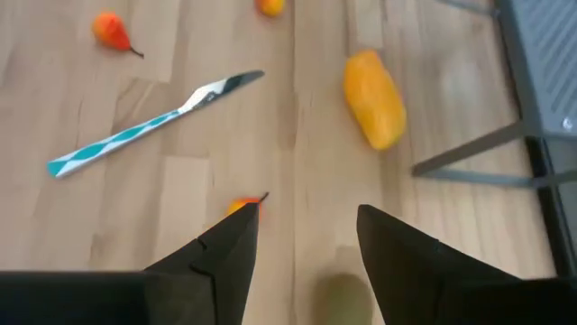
Seen in this image, does the oblong yellow-orange fruit near (371, 93) lie right or left of the gripper? -> right
Should the robot shift its gripper right or left to make more space between the gripper and the knife near (67, 163)? -> right
which way vertically in the image should the gripper go to move toward the oblong yellow-orange fruit near (371, 93), down or up? -> up
If the oblong yellow-orange fruit near (371, 93) were slid to the knife near (67, 163), which way would it move in the image, down or up? -> down
